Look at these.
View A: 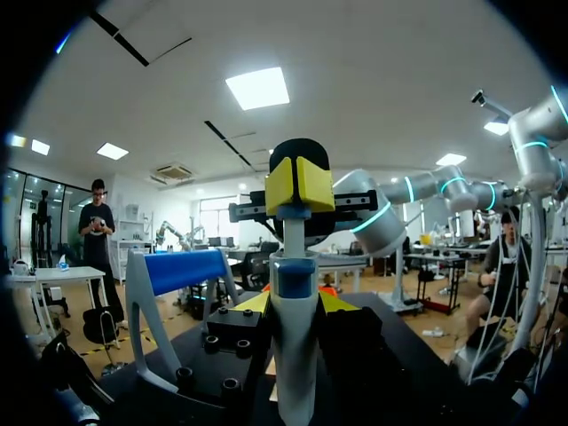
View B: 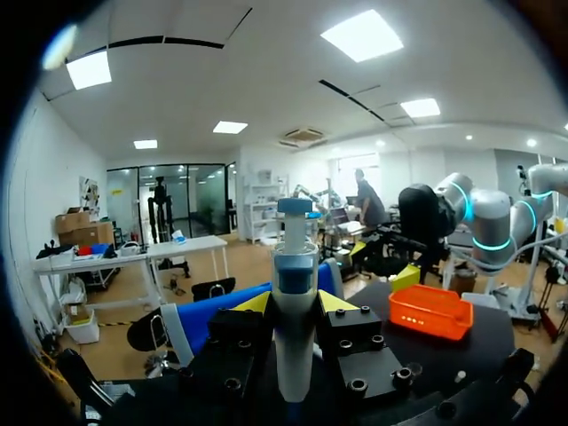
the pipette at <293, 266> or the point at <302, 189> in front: The pipette at <293, 266>
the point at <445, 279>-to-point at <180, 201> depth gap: 11.3 feet
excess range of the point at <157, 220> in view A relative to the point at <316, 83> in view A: 8.6 feet
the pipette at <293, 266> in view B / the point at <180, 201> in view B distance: 19.0 feet
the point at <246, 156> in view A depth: 11.2 feet
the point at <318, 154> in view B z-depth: 18.6 feet
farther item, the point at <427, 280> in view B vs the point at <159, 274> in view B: The point at <159, 274> in view B
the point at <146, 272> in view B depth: 4.0 feet
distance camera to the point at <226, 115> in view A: 6.9 feet
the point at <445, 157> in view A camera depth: 9.9 feet
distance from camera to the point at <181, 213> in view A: 17.6 feet
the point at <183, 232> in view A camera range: 17.5 feet
